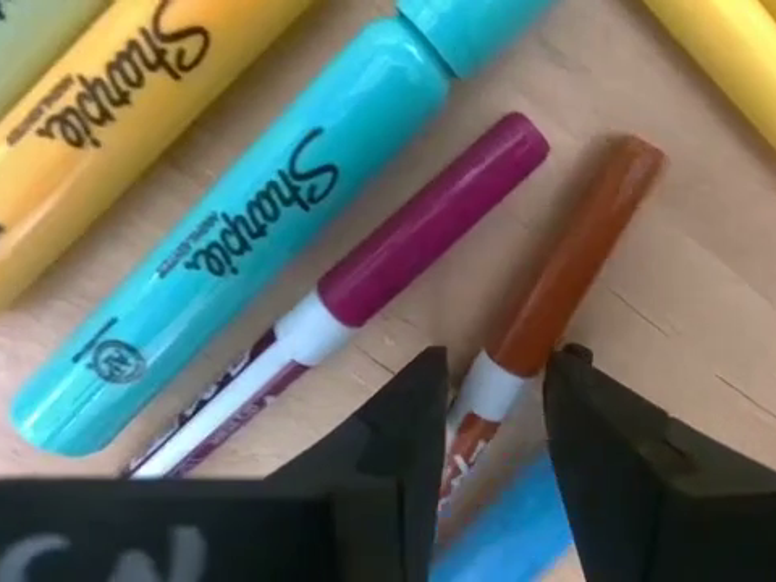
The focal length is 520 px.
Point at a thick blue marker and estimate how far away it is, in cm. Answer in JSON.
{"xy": [366, 105], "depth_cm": 8.0}
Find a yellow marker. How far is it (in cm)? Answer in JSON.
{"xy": [162, 54], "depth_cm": 7.3}
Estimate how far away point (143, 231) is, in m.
0.096
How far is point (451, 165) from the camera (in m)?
0.093
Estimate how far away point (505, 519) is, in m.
0.118
